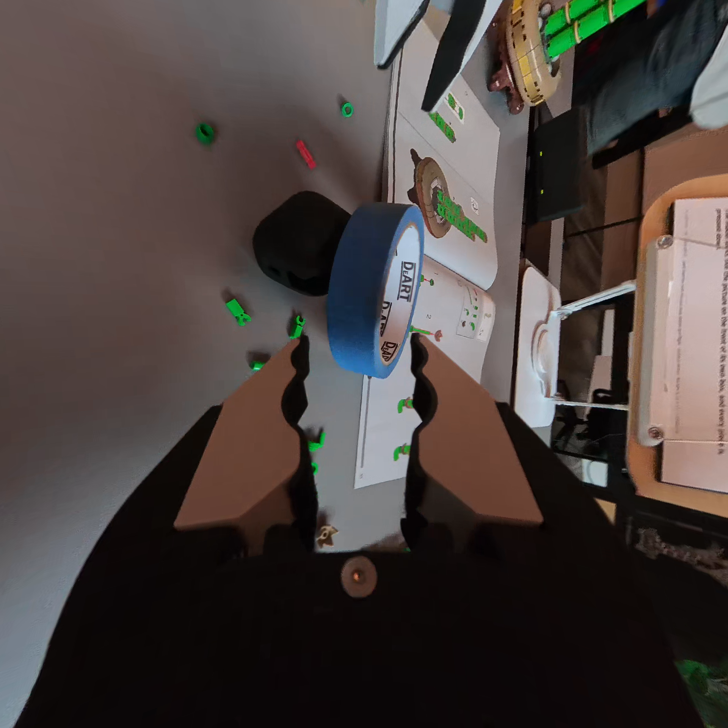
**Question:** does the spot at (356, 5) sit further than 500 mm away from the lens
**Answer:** no

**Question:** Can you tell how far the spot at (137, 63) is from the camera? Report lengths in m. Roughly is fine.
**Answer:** I'd estimate 0.13 m.

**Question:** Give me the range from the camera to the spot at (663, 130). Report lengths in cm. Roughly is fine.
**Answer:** About 191 cm.

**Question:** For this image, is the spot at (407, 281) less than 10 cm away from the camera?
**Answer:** no

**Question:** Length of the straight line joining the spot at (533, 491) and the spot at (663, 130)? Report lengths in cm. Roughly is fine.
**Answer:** It's about 300 cm.

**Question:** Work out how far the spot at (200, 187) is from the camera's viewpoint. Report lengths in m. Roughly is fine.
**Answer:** 0.15 m.

